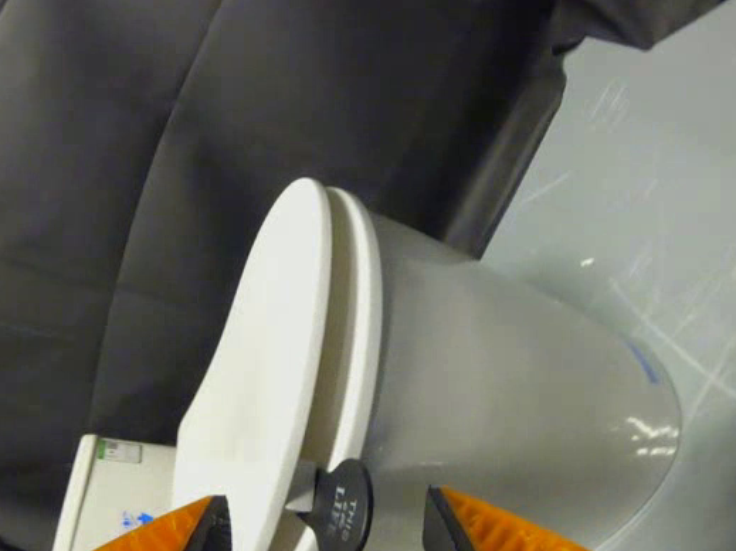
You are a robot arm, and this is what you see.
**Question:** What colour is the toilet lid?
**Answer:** The toilet lid is white.

**Question:** The white tank at (x=109, y=497) or the black cloth wall at (x=142, y=136): which one is farther away from the camera?
**Answer:** The black cloth wall

**Question:** Of the two, the surface at (x=474, y=121) and the surface at (x=251, y=9), which one is farther back?
**Answer:** The surface at (x=474, y=121)

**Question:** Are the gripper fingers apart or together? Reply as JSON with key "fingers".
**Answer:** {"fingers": "apart"}

**Question:** Is it the case that the surface at (x=533, y=157) is closer to the camera than the surface at (x=688, y=480)?
**Answer:** No

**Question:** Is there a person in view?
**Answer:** No, nobody is visible.

